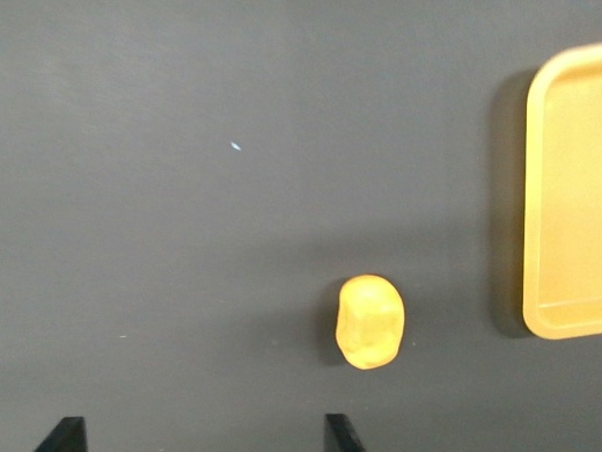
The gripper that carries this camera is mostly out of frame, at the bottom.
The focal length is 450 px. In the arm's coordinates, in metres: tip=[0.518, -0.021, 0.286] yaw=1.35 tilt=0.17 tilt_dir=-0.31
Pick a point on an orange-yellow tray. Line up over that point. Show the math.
Orange-yellow tray: at (562, 288)
Going straight down, the gripper lands at: (228, 266)
Error right in the image ≈ 0.331 m
Error up in the image ≈ -0.027 m
Image right, in the arm's axes = (cos(yaw), sin(yaw)) = (cos(1.35), sin(1.35)) = (0.219, 0.976)
Image up, in the arm's axes = (-sin(yaw), cos(yaw)) = (-0.976, 0.219)
Move = error right × image right + error up × image up = 0.331 × (0.219, 0.976) + (-0.027) × (-0.976, 0.219) = (0.099, 0.317) m
Goal = tip + move = (0.518, -0.021) + (0.099, 0.317) = (0.617, 0.296) m
Length of the move = √(0.099² + 0.317²) = 0.332 m
Lined up before the move (within 0.02 m)? 0.332 ≥ 0.02, so no
